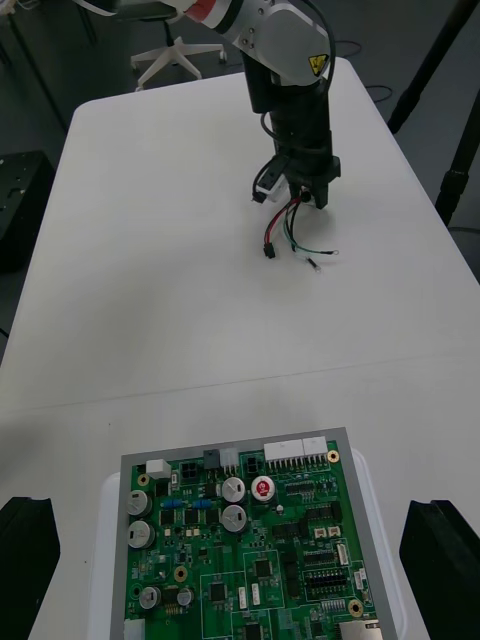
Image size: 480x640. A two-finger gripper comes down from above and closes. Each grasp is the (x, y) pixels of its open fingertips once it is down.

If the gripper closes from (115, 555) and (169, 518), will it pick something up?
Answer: Yes

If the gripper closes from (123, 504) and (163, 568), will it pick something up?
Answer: No

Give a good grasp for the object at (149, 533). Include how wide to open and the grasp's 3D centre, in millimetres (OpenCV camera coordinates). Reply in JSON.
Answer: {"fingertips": [[106, 538], [179, 532]], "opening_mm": 58, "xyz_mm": [-71, 166, 302]}

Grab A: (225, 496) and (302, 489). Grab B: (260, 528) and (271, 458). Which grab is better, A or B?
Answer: B

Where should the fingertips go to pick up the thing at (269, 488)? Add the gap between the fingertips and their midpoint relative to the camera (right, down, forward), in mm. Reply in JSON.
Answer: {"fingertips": [[260, 469], [263, 515]], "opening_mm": 34, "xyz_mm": [22, 134, 308]}

